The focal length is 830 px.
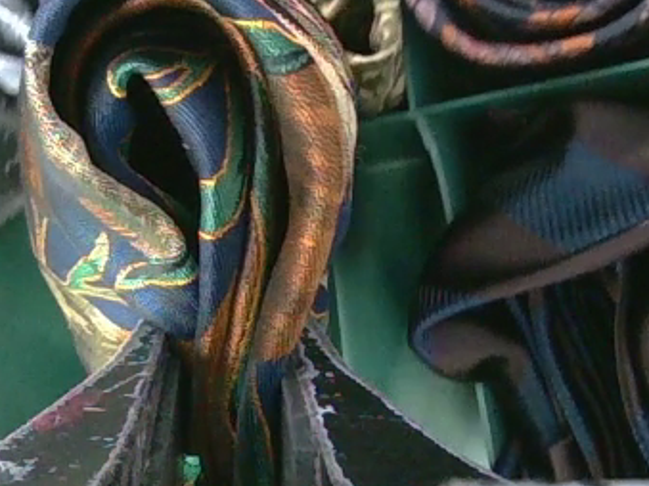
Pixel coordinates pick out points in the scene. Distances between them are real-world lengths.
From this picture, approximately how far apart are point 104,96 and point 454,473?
0.070 meters

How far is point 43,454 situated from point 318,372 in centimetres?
3.8

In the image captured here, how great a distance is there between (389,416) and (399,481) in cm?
1.9

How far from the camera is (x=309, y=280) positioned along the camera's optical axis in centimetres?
11.1

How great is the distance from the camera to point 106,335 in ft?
0.418

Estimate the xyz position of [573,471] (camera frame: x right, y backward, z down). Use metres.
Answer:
(0.047, -0.164, 0.043)

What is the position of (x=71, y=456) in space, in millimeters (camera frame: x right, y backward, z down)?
(-24, -78, 20)

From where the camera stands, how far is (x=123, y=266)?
0.118 m

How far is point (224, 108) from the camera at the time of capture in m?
0.108

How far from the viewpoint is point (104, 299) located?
0.123m

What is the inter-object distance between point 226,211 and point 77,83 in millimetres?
31

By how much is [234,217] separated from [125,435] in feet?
0.114

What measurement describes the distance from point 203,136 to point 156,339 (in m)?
0.030

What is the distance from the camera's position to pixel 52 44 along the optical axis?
115 millimetres

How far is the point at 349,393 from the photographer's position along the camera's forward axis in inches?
3.91

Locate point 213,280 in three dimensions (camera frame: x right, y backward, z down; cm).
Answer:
(-1.5, -10.9, 0.5)

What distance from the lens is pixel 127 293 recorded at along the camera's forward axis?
120 millimetres

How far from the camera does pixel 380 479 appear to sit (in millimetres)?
75
